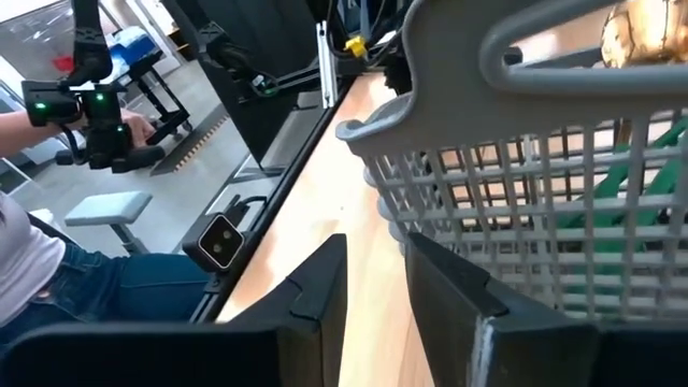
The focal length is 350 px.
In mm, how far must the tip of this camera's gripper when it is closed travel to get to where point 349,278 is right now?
196

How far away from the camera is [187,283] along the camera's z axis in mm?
792

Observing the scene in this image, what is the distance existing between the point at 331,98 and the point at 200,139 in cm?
331.1

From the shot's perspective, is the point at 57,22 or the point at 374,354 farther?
the point at 57,22

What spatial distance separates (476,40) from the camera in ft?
0.287

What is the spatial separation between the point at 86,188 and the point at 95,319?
3751 millimetres

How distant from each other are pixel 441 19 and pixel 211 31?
0.714 m

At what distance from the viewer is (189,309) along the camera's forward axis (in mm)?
773

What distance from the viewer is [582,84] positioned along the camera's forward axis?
0.286 ft

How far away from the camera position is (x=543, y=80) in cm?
8.9

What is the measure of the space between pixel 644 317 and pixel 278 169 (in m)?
2.291

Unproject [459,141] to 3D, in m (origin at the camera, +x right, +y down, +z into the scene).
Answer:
(0.037, -0.016, 0.111)

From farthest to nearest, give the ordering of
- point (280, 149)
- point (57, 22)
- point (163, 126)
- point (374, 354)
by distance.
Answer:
1. point (57, 22)
2. point (163, 126)
3. point (280, 149)
4. point (374, 354)

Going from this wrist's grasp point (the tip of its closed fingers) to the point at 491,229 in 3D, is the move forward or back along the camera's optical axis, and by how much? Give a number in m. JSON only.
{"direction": "forward", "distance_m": 0.040}

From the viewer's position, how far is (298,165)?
49.2 cm

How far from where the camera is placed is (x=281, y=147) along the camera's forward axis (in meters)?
2.629

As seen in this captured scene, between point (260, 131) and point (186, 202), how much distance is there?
30.35 inches

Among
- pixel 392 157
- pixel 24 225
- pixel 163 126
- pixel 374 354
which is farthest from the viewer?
pixel 163 126

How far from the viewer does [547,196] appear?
0.120 m

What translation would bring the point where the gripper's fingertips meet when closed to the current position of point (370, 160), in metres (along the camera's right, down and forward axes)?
(0.000, -0.030, 0.024)

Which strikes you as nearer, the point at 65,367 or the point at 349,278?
the point at 65,367

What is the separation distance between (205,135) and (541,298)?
12.408ft

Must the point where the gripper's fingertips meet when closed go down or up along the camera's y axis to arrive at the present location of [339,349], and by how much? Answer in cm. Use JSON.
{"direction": "down", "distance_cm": 2.0}

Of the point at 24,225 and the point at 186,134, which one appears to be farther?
the point at 186,134

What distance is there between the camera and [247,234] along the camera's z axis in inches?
15.53

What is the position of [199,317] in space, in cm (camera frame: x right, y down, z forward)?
(-13.7, 12.1, 33.7)

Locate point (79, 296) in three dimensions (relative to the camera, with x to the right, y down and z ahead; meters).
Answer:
(-0.544, 0.216, 0.719)
